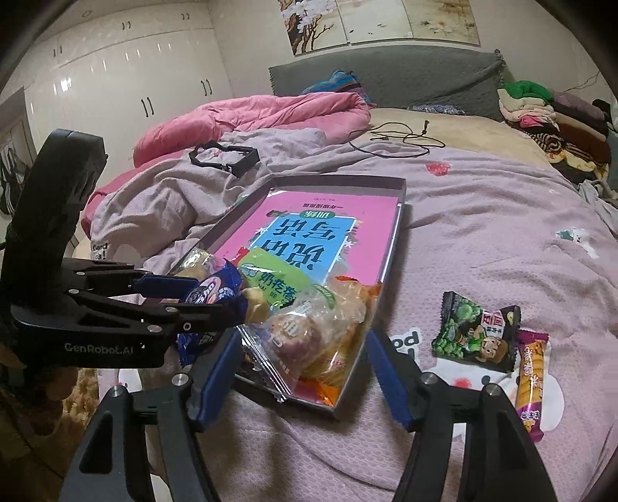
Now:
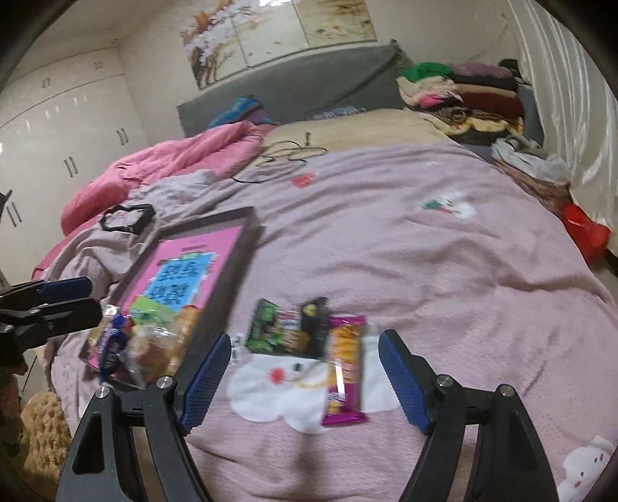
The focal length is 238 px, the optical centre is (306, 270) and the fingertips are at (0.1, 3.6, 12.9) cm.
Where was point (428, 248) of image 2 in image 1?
[582, 280]
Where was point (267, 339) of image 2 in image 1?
[462, 342]
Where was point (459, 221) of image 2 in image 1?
[592, 261]
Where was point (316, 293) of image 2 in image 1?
[503, 299]
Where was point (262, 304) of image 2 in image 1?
[454, 299]
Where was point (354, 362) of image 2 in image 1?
[542, 380]
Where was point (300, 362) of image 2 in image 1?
[488, 374]
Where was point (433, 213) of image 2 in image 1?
[574, 245]
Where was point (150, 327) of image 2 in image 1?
[307, 302]
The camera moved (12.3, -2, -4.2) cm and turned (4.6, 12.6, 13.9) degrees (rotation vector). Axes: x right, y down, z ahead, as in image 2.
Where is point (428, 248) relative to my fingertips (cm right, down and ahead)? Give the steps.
Same point in image 1: (582, 280)
Lens distortion: too large to triangulate
Depth ≈ 21.5 cm
Right of the camera ≈ 12.2 cm
Down from the camera ≈ -2.2 cm
Offset = (right, down, depth) - fingertips = (12.2, -2.2, 21.5) - (0.1, 3.6, 12.9) = (12.1, -5.8, 8.6) cm
Between the fingers? no
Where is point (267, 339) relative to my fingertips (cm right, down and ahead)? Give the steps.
Same point in image 1: (462, 342)
Lens distortion: too large to triangulate
Depth ≈ 19.6 cm
Right of the camera ≈ -3.3 cm
Down from the camera ≈ 5.9 cm
Offset = (right, down, depth) - fingertips = (-3.3, 5.9, 19.6) - (0.1, 3.6, 12.9) = (-3.4, 2.3, 6.7) cm
Between the fingers? no
